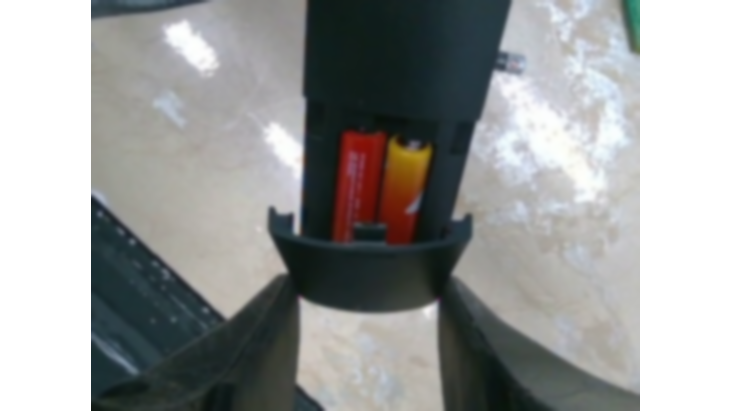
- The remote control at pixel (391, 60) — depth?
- ~10.5 cm.
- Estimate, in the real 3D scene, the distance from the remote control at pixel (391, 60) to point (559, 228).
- ~23.5 cm.
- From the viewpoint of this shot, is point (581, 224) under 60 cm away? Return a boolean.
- True
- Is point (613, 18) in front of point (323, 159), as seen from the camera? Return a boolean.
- False
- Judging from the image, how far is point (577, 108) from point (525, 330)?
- ~13.5 cm.
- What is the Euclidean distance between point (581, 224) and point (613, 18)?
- ~11.2 cm.
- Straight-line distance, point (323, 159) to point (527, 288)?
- ~23.3 cm.
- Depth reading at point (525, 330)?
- ~32.9 cm.
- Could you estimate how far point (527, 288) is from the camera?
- ~32.1 cm.
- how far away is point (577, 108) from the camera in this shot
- ~29.1 cm.
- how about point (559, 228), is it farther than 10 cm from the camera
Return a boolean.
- True
